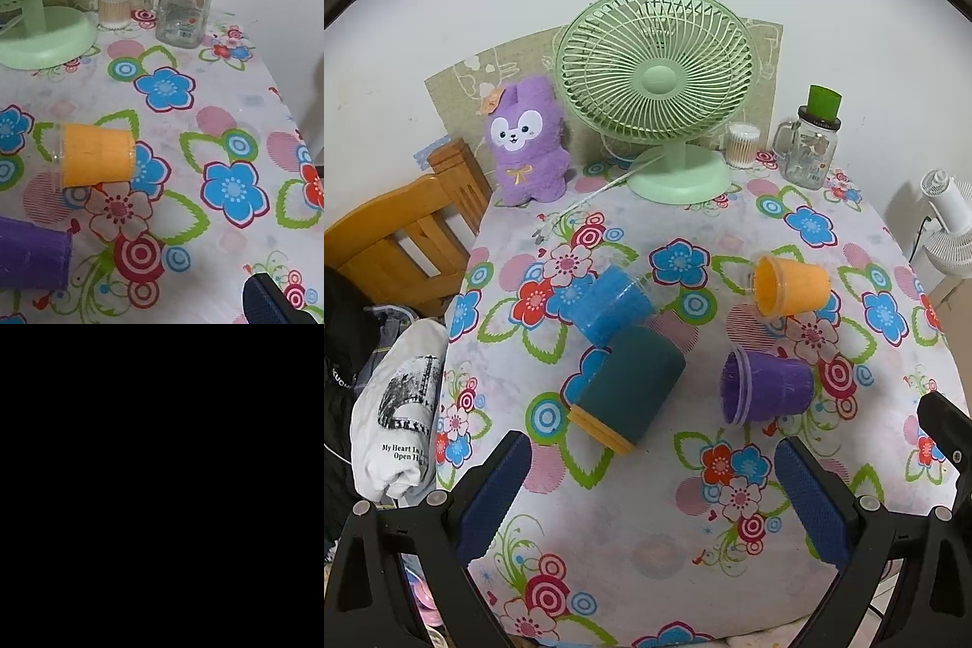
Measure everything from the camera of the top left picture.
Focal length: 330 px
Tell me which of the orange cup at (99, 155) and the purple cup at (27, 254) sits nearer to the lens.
purple cup
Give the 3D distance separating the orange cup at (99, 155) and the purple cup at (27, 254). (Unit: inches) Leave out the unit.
4.5
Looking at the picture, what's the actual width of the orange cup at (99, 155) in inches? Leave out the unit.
2.9
